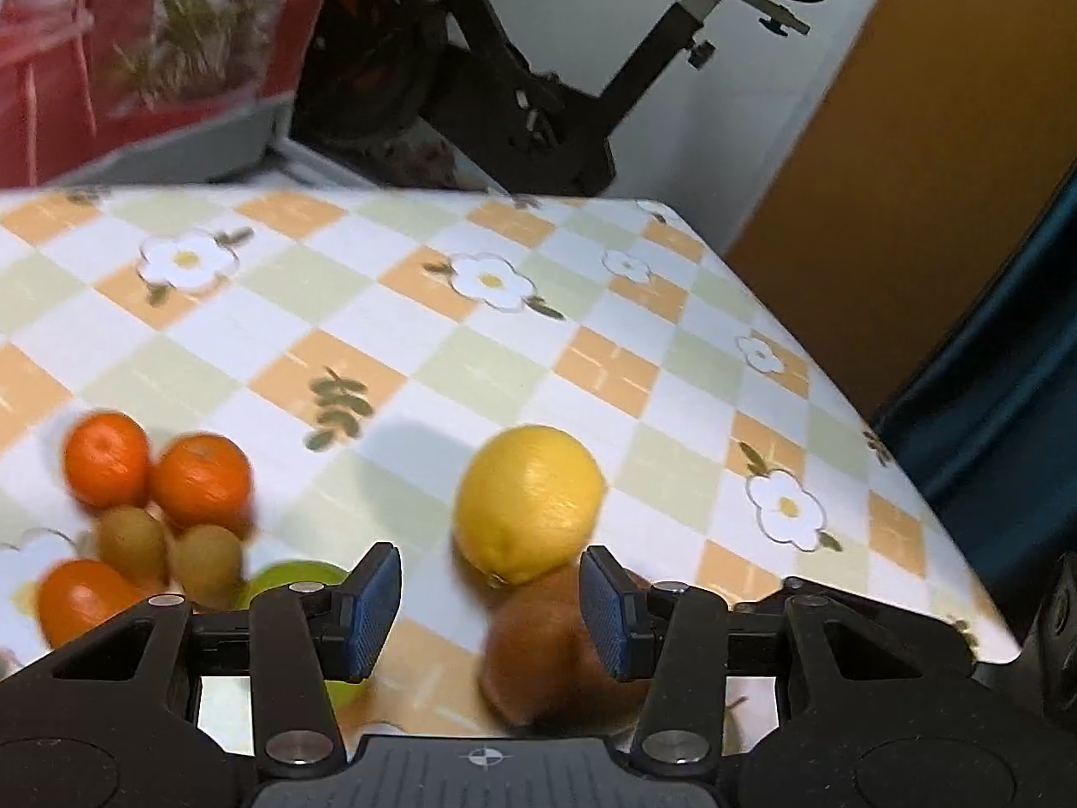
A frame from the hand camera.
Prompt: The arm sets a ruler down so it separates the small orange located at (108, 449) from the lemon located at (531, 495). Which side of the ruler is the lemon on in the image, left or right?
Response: right

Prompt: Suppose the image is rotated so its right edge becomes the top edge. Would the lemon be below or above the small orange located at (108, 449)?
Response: above

